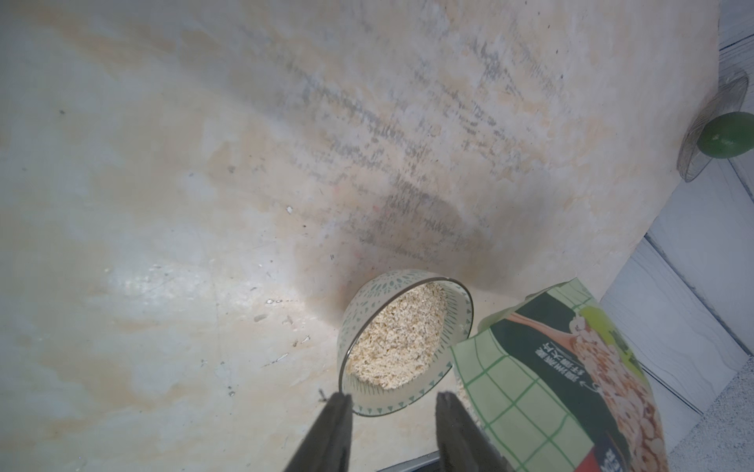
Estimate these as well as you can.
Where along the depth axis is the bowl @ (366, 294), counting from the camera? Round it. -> The bowl @ (366, 294) sits 18 centimetres from the camera.
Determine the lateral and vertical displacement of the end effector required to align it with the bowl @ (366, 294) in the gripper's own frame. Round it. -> The alignment correction needed for the bowl @ (366, 294) in the end effector's frame is 1 centimetre to the left and 2 centimetres down.
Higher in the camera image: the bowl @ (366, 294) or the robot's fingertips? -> The bowl @ (366, 294) is higher in the camera image.
